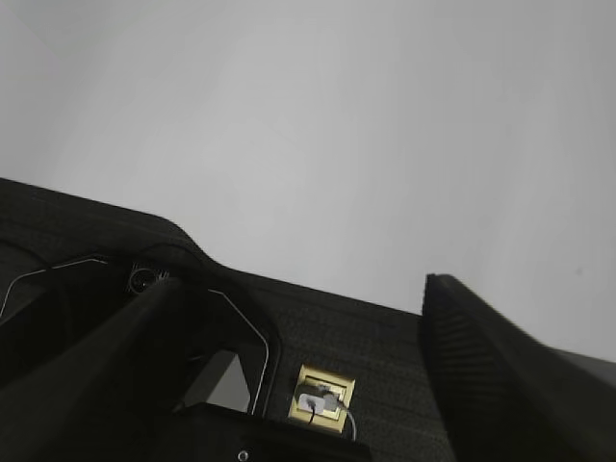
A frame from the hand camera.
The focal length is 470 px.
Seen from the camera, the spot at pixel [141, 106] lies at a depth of 349 mm.
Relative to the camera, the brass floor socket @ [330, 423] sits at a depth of 867 mm.
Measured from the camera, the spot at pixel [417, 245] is 338 mm away.
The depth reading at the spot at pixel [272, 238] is 339 mm.
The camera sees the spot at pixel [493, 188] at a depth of 343 mm.
